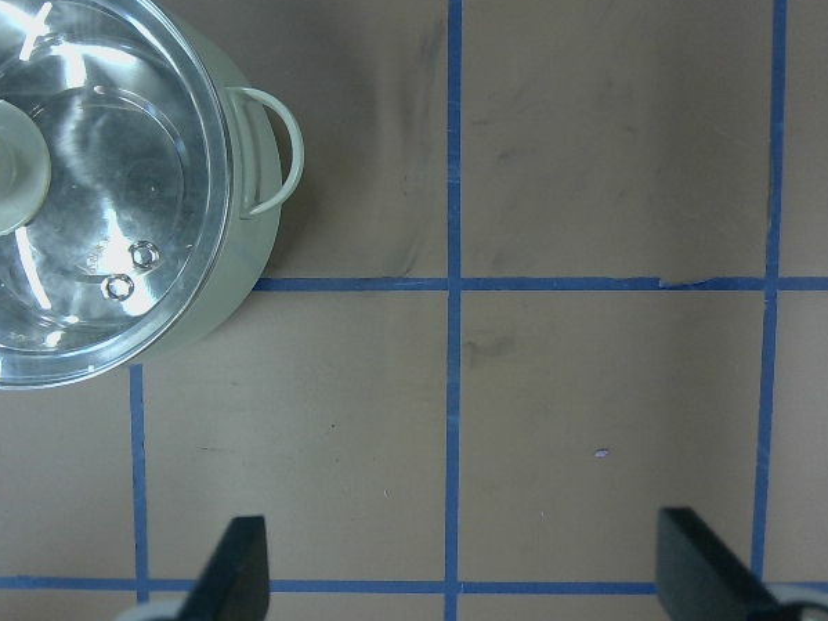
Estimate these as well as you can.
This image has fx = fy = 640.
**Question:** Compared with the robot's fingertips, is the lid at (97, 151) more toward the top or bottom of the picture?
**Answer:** Top.

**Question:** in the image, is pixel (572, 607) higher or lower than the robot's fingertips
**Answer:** Lower.

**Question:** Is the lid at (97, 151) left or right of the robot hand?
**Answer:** Left.

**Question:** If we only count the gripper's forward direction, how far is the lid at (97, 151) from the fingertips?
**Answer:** 26.5 cm.

